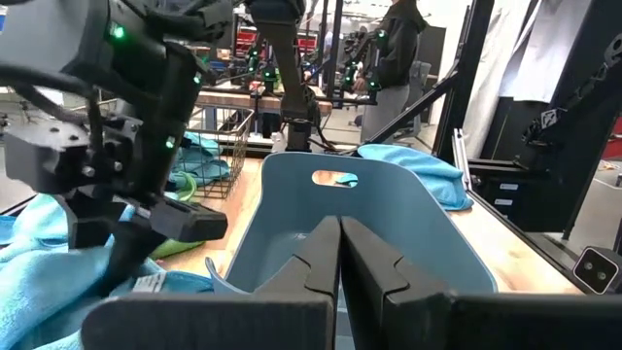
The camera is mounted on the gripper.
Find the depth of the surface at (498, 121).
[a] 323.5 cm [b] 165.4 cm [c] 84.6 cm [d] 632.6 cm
a

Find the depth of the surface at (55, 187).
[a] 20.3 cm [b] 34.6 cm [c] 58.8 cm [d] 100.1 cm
a

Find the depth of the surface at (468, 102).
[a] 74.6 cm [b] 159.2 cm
a

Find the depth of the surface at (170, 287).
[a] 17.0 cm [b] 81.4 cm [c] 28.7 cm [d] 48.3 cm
c

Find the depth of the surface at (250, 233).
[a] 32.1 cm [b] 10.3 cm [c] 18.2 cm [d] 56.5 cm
a

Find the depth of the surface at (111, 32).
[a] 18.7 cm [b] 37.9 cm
a

